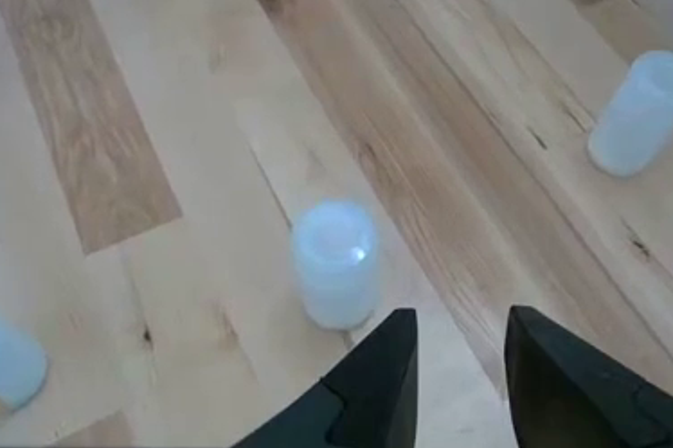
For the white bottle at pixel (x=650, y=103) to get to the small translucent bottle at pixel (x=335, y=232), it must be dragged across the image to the left.
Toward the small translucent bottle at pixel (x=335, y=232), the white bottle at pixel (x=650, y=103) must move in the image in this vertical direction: down.
